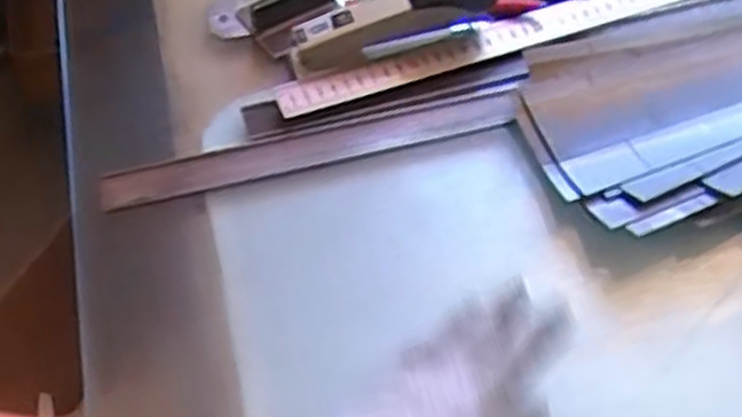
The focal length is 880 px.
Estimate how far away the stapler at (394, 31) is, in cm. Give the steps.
Edges: (295, 75), (484, 14)
Physical span ≈ 14.1 cm
Apparent span = sqrt((484 - 295)^2 + (75 - 14)^2) = 199 px
Distance = focal length * physical span / apparent span = 880 * 14.1 / 199 = 62.4 cm
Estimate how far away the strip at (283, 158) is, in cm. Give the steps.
Edges: (99, 196), (515, 104)
Physical span ≈ 28.7 cm
Apparent span = sqrt((515 - 99)^2 + (196 - 104)^2) = 426 px
Distance = focal length * physical span / apparent span = 880 * 28.7 / 426 = 59.3 cm
